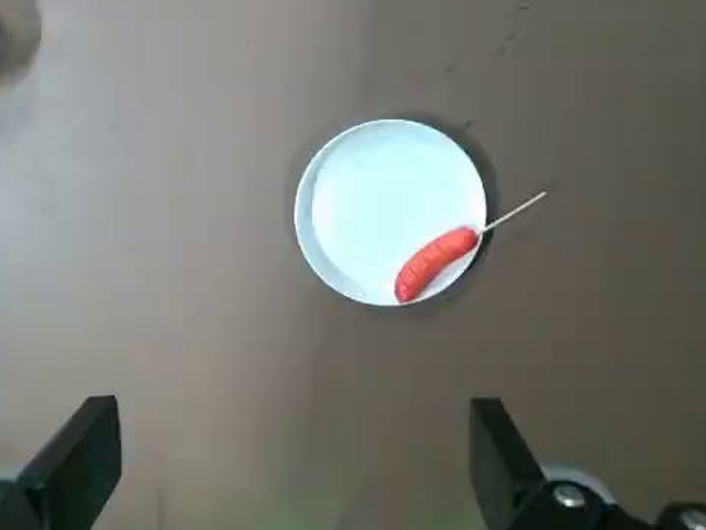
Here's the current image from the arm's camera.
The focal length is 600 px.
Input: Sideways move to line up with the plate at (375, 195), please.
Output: Right 5.0 cm.
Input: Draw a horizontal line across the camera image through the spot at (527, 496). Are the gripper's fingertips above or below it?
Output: Above.
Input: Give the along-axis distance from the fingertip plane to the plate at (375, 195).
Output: About 42.8 cm.
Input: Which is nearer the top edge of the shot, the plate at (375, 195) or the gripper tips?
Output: The plate at (375, 195).
